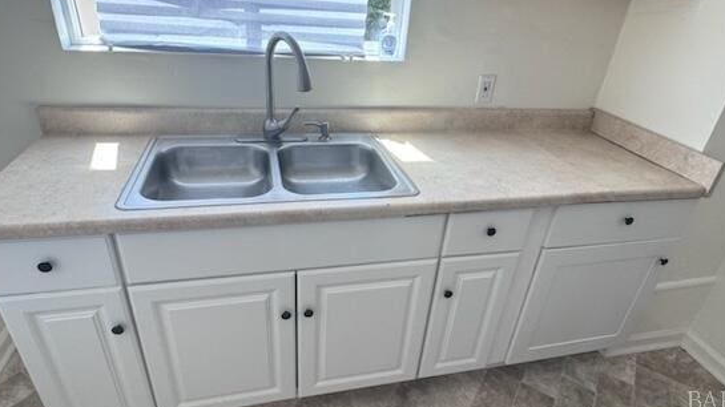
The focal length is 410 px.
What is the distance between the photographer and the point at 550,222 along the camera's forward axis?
1309mm

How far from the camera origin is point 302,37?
1.52 metres

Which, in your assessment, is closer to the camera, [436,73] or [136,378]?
[136,378]

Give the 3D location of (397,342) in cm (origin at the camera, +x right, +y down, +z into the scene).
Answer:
(12, 48, 140)

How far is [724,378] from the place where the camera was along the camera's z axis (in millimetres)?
1736

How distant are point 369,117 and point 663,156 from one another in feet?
3.67

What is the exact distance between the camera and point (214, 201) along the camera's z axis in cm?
106

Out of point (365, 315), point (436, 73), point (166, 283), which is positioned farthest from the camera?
point (436, 73)

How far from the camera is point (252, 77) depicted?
1473 millimetres

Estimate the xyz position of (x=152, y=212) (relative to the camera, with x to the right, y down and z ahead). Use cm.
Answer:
(-50, 2, 99)

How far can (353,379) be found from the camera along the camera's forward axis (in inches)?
56.5

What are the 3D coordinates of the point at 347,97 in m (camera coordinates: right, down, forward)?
(-0.06, -0.41, 1.57)

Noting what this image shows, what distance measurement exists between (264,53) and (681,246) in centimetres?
180

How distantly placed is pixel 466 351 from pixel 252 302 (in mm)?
825

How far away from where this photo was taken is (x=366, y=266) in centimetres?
121

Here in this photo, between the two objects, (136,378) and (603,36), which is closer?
(136,378)

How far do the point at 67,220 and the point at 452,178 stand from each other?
1024 millimetres

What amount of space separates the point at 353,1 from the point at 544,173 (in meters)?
0.92

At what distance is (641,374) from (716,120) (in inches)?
43.7

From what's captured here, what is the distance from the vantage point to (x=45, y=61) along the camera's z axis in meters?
1.33

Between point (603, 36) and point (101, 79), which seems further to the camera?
point (603, 36)

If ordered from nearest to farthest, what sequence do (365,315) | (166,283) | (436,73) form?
(166,283), (365,315), (436,73)

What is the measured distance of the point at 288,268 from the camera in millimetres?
1148
